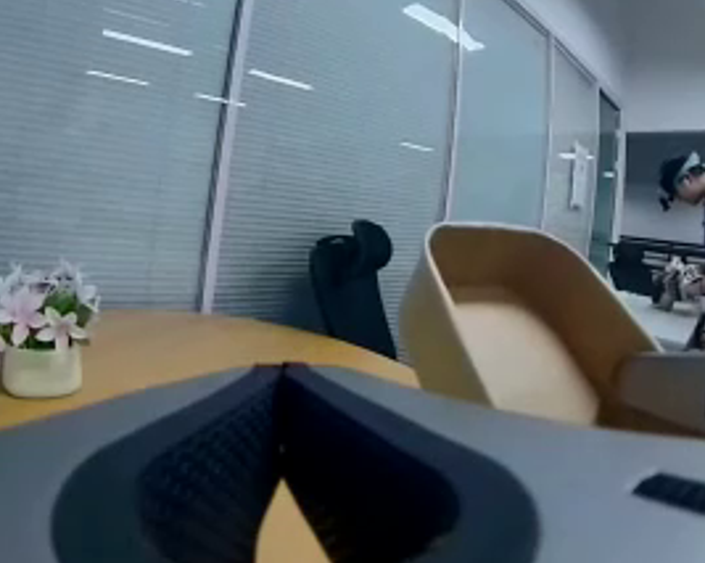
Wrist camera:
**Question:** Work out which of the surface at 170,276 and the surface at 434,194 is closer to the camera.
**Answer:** Should be the surface at 170,276.

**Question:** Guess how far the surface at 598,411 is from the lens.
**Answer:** Somewhere near 20.5 cm.

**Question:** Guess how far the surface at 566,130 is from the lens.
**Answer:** The camera is 255.1 cm from the surface at 566,130.

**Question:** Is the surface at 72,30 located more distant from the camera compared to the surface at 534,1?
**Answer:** Nope

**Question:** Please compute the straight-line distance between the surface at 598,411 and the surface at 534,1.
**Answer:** Approximately 270.6 cm.

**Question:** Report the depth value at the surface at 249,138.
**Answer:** 107.8 cm from the camera.

